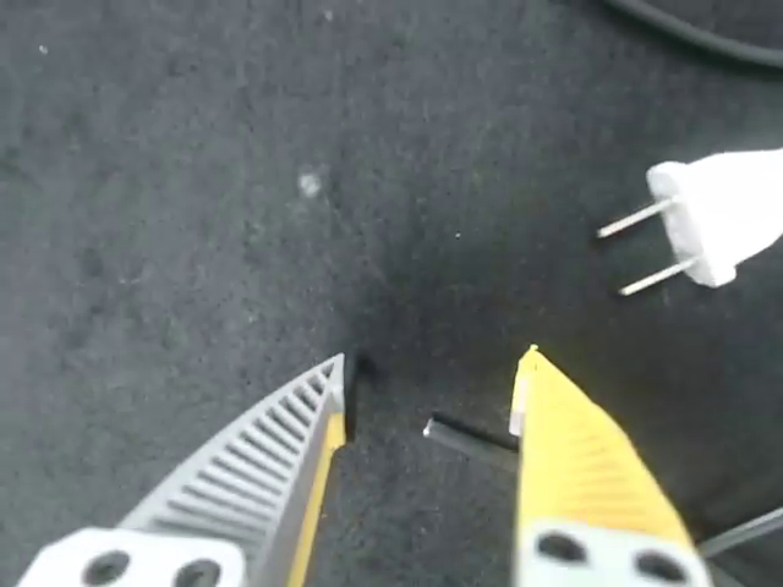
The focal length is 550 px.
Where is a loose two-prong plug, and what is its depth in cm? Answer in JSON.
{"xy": [716, 225], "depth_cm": 10.0}
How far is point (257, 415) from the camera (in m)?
0.10
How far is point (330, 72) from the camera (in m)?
0.11
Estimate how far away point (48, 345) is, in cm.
12.6
